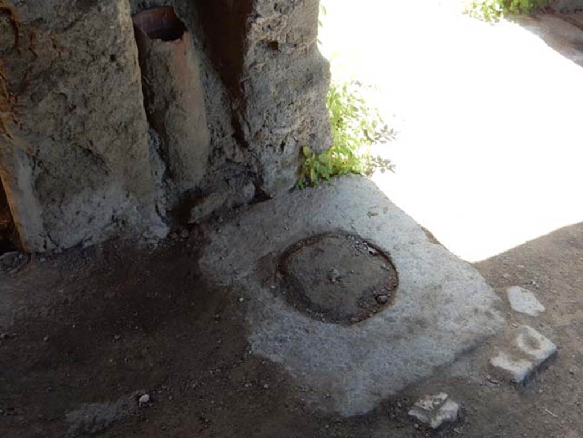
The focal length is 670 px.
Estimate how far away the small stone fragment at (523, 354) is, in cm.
307.0
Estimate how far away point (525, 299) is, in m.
3.398
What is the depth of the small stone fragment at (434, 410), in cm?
281.4
